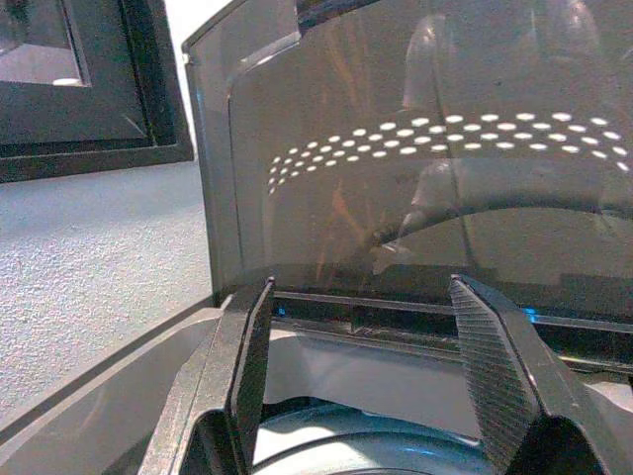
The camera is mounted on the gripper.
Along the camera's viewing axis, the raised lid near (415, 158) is 273mm out.
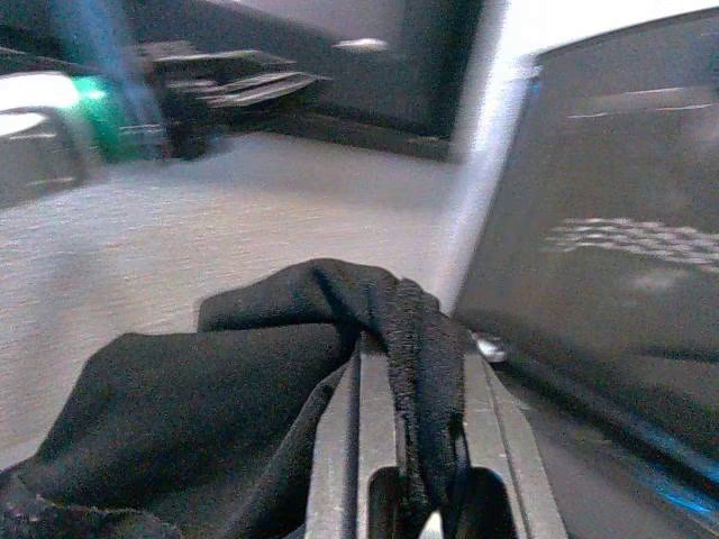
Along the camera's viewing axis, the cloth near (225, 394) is 111mm out.
